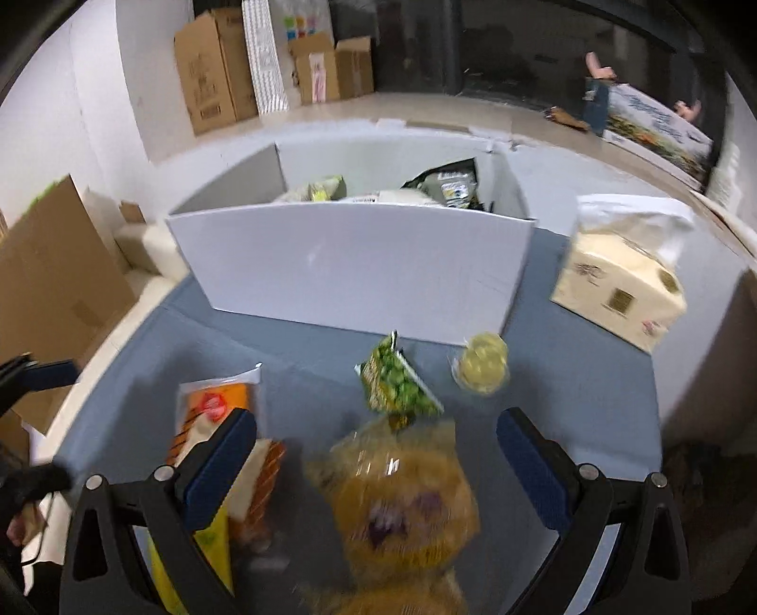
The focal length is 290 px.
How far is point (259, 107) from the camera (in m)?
0.59
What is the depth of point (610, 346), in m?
0.21
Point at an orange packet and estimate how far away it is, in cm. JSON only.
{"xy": [213, 405], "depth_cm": 19.5}
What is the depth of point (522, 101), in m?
0.56
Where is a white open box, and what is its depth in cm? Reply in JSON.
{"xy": [355, 275], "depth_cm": 19.9}
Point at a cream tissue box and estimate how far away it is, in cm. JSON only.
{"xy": [620, 294], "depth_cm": 19.0}
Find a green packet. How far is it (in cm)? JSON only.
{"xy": [398, 388], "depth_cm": 17.1}
